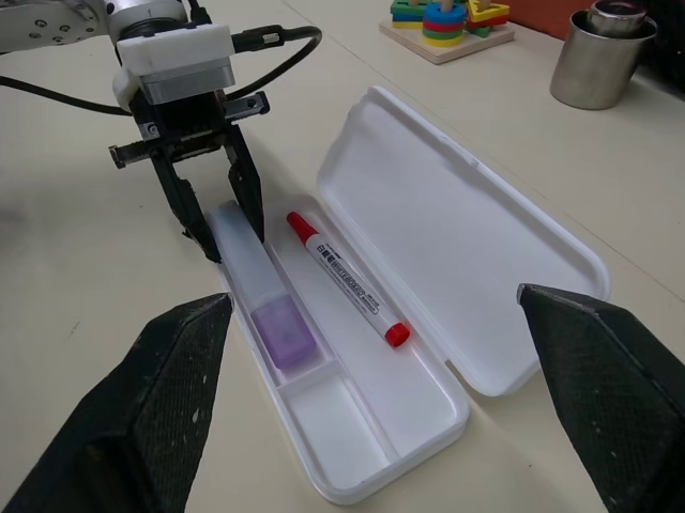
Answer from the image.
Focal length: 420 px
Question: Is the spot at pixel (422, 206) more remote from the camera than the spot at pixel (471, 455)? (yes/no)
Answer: yes

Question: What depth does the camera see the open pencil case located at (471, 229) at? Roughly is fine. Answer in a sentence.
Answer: In camera coordinates, the open pencil case located at (471, 229) has a depth of 23 cm.

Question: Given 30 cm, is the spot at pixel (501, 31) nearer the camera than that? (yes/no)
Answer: no

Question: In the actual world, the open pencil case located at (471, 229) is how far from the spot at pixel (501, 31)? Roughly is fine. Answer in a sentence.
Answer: Measured in 3D, the distance from the open pencil case located at (471, 229) to the spot at pixel (501, 31) is 42 cm.

